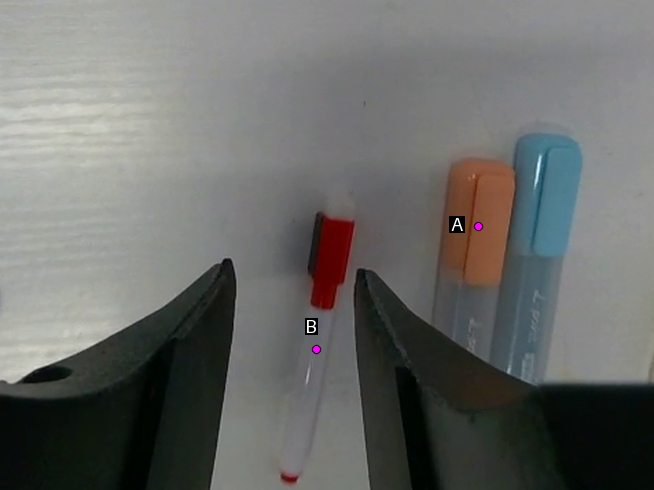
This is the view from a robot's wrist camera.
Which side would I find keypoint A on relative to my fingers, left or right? right
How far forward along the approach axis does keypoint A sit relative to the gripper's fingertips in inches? 1.6
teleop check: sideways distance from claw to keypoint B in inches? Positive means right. 0.2
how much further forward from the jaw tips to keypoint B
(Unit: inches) 0.3
